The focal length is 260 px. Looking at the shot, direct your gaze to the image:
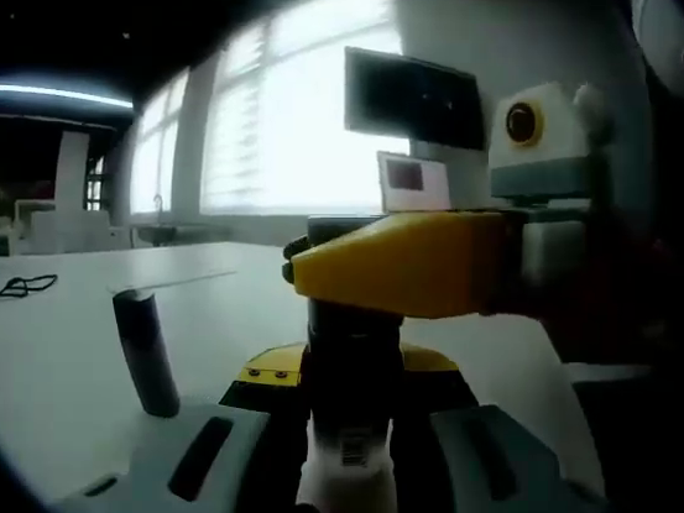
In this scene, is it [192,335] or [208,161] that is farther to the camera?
[208,161]

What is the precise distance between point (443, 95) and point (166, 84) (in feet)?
10.92

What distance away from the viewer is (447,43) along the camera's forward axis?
0.96 metres

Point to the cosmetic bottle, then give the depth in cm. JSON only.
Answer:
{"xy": [343, 460], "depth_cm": 9.4}

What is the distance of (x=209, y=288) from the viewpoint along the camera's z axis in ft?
1.38

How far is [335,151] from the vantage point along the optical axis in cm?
135.7

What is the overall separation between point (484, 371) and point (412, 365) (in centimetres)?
15.8

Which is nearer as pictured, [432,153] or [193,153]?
[432,153]

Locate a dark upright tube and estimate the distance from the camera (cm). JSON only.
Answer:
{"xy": [145, 352], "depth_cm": 11.3}

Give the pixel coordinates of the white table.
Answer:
[46,367]

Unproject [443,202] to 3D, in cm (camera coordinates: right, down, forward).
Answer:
(44.1, -23.1, 106.2)

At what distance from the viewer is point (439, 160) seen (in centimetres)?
109.5

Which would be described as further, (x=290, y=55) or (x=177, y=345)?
(x=290, y=55)

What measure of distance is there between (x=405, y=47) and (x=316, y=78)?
23.05 inches

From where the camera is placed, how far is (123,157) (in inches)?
120.17

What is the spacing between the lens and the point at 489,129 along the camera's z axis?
95.5cm

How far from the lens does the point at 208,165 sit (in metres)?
1.88

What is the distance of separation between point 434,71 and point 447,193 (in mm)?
548

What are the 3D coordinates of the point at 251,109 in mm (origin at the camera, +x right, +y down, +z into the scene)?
(-660, -1057, 1607)

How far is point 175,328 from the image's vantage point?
0.852 ft
